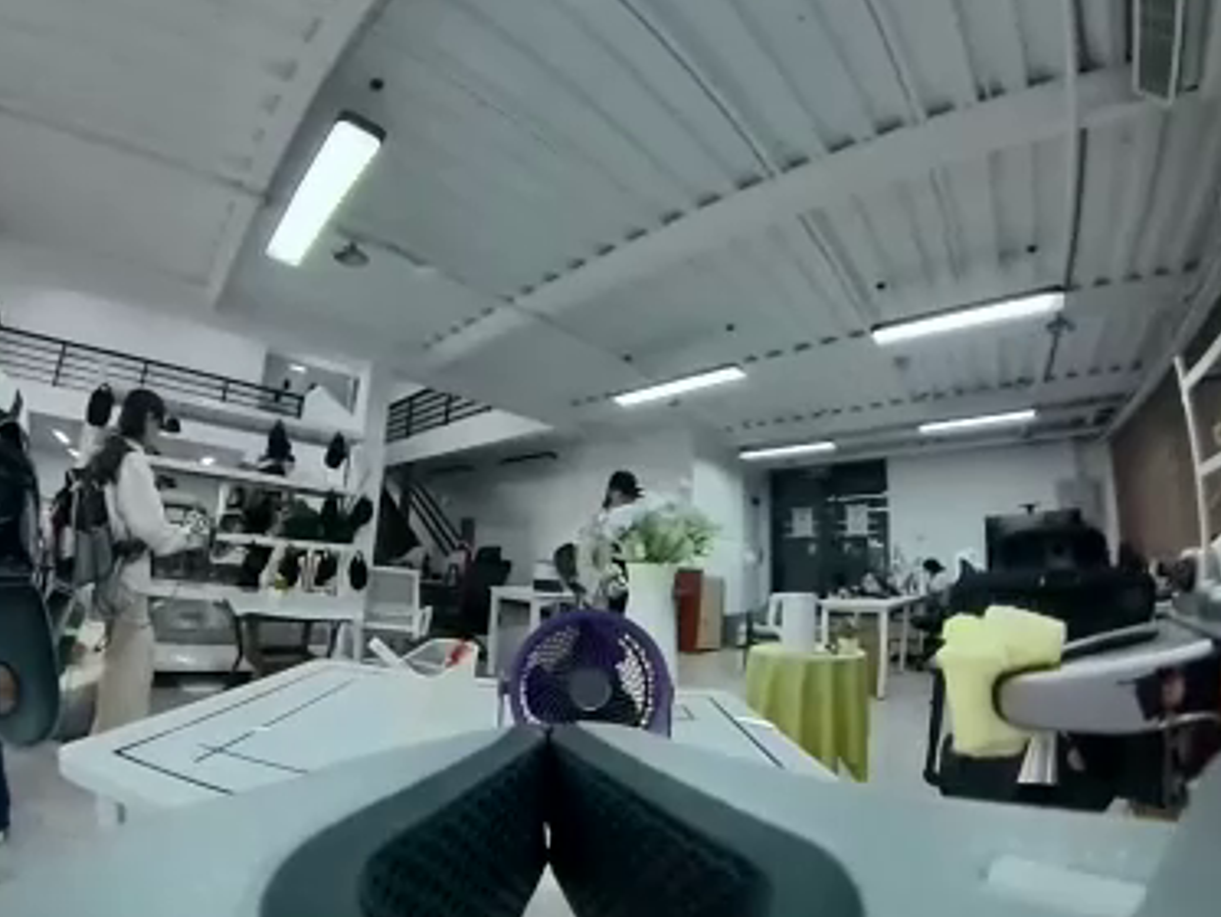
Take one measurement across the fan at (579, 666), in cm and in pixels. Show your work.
Real span ≈ 15.0 cm
Endpoints: (510, 661), (670, 674)
Apparent span = √((670 − 510)² + (674 − 661)²) = 161 px
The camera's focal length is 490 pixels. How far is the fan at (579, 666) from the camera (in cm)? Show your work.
Depth = focal length × real span ÷ apparent span = 490 × 15.0 ÷ 161 = 45.7 cm
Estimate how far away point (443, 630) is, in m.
4.345
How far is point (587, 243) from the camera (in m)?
2.834
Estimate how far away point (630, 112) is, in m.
1.852
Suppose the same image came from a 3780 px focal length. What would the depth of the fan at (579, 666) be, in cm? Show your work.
Depth = focal length × real span ÷ apparent span = 3780 × 15.0 ÷ 161 = 352.2 cm
